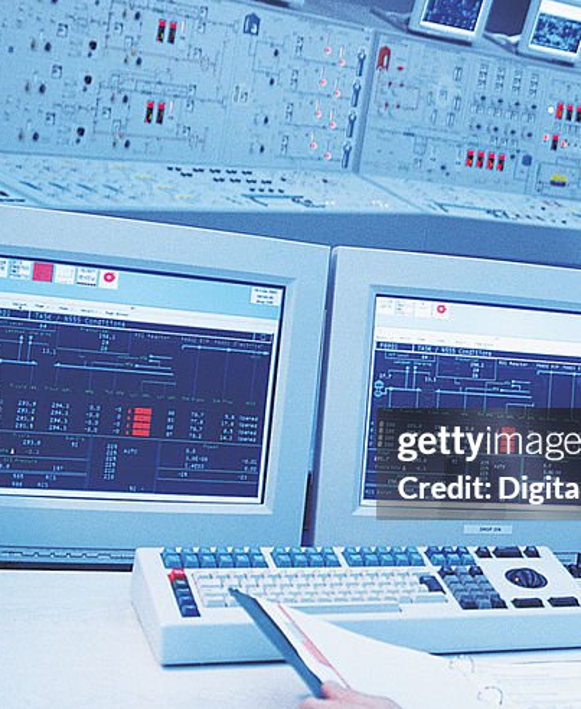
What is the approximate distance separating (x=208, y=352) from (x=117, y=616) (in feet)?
1.17

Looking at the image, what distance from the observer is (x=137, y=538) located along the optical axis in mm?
1510

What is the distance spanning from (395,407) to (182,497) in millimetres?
335

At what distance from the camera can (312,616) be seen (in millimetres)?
1322

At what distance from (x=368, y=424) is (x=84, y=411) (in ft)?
1.34

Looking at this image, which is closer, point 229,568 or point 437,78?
point 229,568

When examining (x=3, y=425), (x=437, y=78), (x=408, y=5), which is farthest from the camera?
(x=408, y=5)

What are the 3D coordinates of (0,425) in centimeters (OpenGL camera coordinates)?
(-38, -9, -145)

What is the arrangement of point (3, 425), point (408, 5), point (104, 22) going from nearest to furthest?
point (3, 425) → point (104, 22) → point (408, 5)

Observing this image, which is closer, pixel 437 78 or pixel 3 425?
pixel 3 425

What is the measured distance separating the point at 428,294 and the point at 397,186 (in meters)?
3.89

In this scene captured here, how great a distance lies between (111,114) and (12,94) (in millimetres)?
448

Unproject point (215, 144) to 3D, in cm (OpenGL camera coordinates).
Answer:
(-34, 95, -476)

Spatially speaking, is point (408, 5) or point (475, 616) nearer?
point (475, 616)

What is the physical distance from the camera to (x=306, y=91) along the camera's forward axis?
196 inches

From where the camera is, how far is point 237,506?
5.09ft

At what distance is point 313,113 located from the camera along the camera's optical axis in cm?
505

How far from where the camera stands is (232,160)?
4839 millimetres

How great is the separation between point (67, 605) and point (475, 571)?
0.55 metres

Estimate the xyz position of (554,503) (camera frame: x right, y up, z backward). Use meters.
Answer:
(0.42, -0.24, -1.72)

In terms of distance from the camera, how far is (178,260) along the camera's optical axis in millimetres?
1463

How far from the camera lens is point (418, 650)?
137cm

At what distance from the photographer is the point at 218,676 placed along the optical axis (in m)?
1.28
